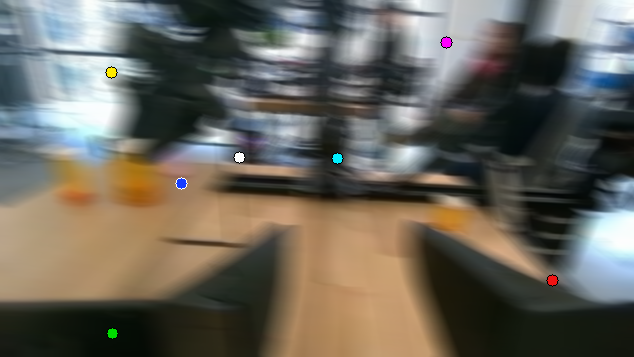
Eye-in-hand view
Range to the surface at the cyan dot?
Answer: The estimated depth of the surface at the cyan dot from the camera is 73.0 cm.
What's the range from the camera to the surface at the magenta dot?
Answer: The surface at the magenta dot sits 431.5 cm from the camera.
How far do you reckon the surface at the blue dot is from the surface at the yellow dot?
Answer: The segment joining the surface at the blue dot and the surface at the yellow dot has a length of 449.1 cm.
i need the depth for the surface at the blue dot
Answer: The surface at the blue dot has a depth from the camera of 42.7 cm.
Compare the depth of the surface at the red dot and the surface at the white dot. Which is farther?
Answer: Of the pair the surface at the red dot and the surface at the white dot, the one farther out is the surface at the white dot.
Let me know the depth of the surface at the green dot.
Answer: The distance from the camera to the surface at the green dot comes out to 3.6 cm.
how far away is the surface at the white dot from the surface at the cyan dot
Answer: As the crow flies, the surface at the cyan dot to the surface at the white dot is 215.2 cm.
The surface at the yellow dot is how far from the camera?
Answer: In this image, the depth of the surface at the yellow dot is roughly 395.6 cm.
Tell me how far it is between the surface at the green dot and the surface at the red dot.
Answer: The 3D distance between the surface at the green dot and the surface at the red dot comes to 63.3 cm.
